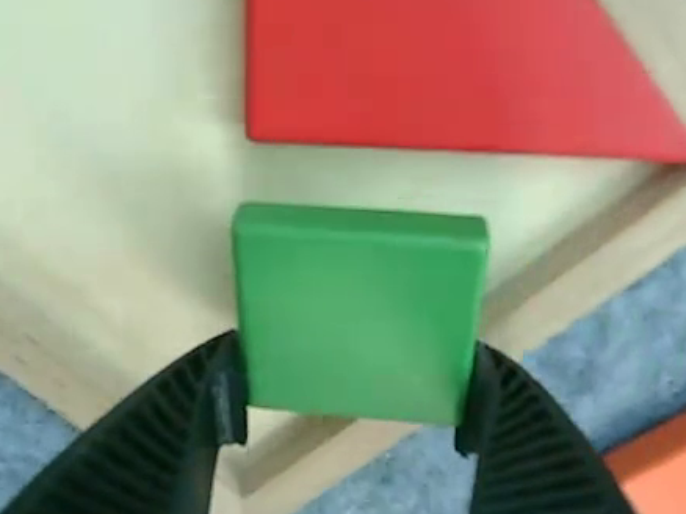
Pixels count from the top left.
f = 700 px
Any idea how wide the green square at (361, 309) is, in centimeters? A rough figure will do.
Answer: 4 centimeters
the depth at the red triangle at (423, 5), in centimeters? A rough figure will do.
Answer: 10 centimeters
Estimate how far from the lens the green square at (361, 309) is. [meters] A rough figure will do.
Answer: 0.10 meters
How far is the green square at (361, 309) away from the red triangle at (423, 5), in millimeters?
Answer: 44 millimeters
